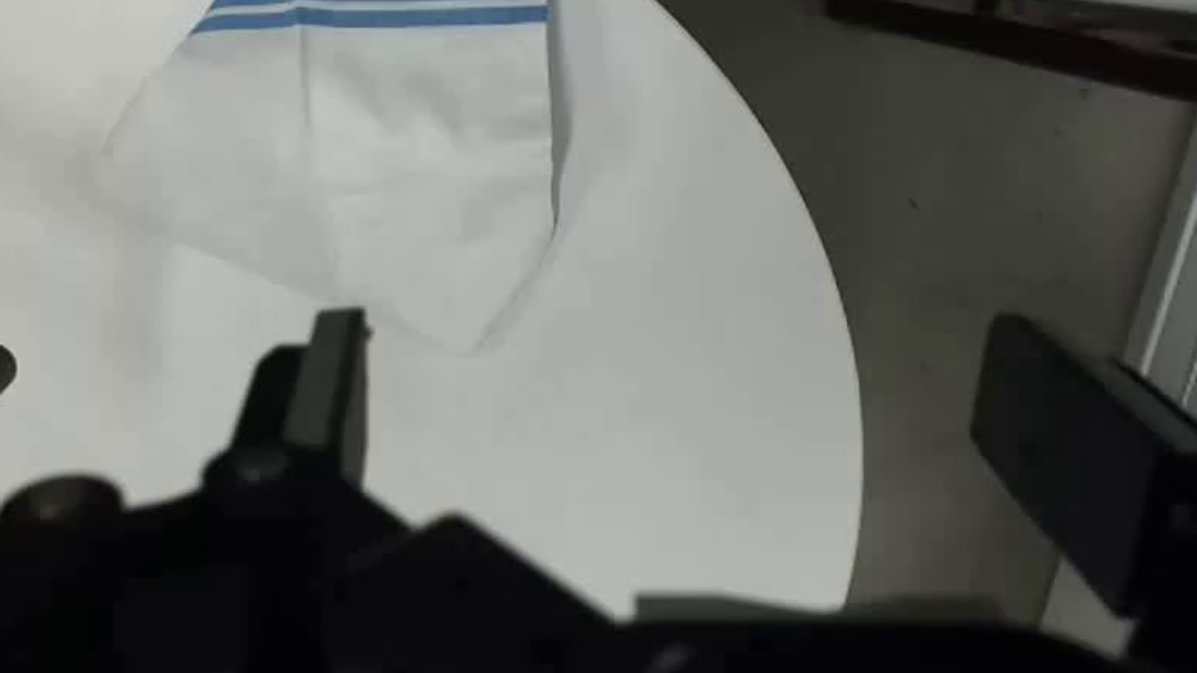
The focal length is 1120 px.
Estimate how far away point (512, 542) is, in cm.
73.3
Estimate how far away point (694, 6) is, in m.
1.35
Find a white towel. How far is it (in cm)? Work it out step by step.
Pixel: (329, 144)
Endpoints: (215, 0), (551, 140)
Size in the image = √((551 - 215)² + (140 - 0)²) = 364 px
Real size ≈ 21.5 cm
Distance from the camera = focal length · real size / size in the image = 1120 · 21.5 / 364 = 66.2 cm
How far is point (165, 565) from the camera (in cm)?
11.0
